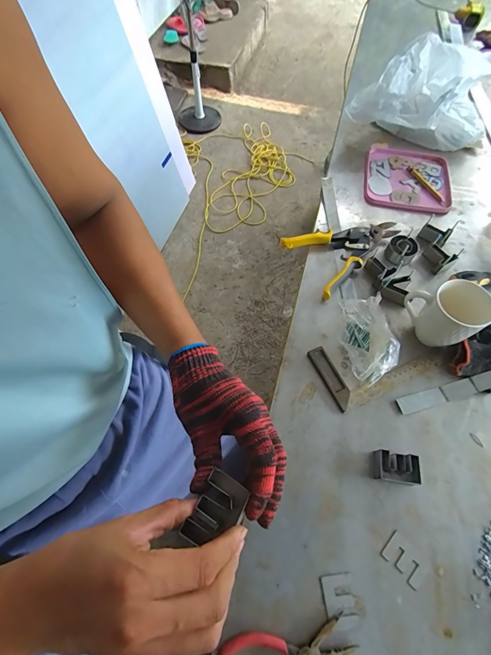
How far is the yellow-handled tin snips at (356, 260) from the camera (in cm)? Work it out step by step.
Endpoints: (323, 291), (400, 231)
Physical size: about 19.7 cm
Apparent size = sqrt((400 - 323)^2 + (291 - 231)^2) = 98 px
Focal length: about 320 px
Depth = focal length * physical size / apparent size = 320 * 19.7 / 98 = 64.3 cm
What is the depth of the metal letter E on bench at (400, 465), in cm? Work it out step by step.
Endpoints: (372, 463), (420, 471)
Physical size: about 6.9 cm
Apparent size = sqrt((420 - 372)^2 + (471 - 463)^2) = 49 px
Depth = focal length * physical size / apparent size = 320 * 6.9 / 49 = 45.1 cm
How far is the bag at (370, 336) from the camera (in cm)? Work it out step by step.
Endpoints: (344, 299), (378, 381)
Physical size: about 14.5 cm
Apparent size = sqrt((378 - 344)^2 + (381 - 299)^2) = 89 px
Depth = focal length * physical size / apparent size = 320 * 14.5 / 89 = 52.1 cm
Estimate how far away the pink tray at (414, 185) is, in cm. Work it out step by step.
Endpoints: (363, 179), (450, 179)
Physical size: about 20.3 cm
Apparent size = 450 - 363 = 87 px
Depth = focal length * physical size / apparent size = 320 * 20.3 / 87 = 74.7 cm
